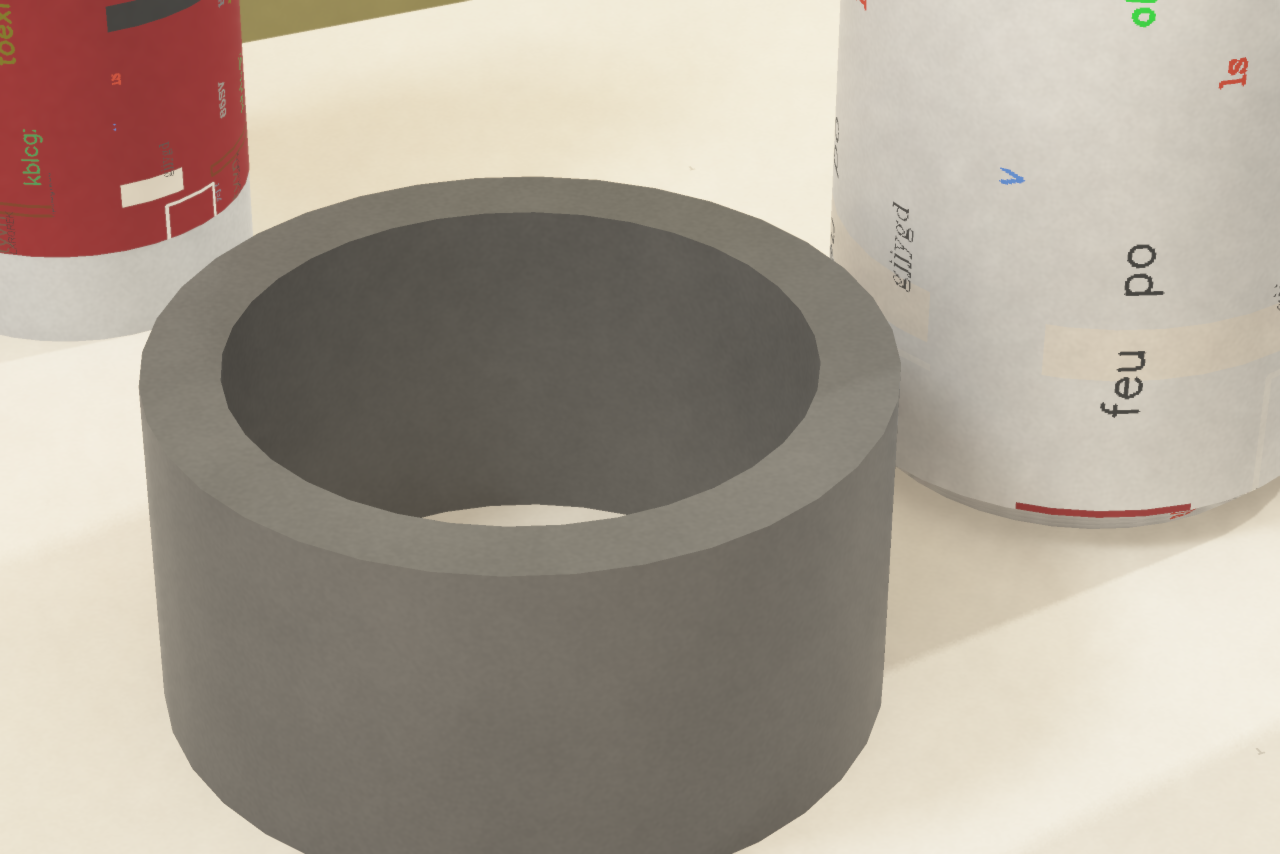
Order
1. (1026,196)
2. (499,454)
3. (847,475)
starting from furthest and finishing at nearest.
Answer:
(499,454)
(1026,196)
(847,475)

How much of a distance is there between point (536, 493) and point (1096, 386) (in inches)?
3.23

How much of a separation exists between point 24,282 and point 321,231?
0.08 m

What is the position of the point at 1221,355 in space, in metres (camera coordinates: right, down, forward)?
(0.080, -0.010, 0.472)

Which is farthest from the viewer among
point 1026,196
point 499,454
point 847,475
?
point 499,454

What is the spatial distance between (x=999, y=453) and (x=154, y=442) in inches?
4.89

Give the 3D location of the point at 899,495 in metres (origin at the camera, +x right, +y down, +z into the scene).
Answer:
(0.038, 0.010, 0.498)

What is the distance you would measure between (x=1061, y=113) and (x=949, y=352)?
4.2 centimetres

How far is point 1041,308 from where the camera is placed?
18.35 inches

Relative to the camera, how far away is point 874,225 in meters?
0.48

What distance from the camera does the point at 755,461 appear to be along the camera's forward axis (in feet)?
1.55

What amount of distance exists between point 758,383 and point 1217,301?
0.06 m

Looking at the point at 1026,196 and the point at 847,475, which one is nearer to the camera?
the point at 847,475

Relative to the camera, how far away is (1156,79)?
446 mm

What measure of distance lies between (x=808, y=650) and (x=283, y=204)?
0.588 feet

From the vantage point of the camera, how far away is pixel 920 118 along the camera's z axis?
463mm

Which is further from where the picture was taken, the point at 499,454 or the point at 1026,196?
the point at 499,454

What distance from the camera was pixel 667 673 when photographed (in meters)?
0.41

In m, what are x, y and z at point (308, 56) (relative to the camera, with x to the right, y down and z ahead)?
(-0.059, -0.066, 0.615)

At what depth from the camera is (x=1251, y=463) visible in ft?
1.59

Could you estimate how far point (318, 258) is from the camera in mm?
459

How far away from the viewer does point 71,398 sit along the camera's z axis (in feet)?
1.70
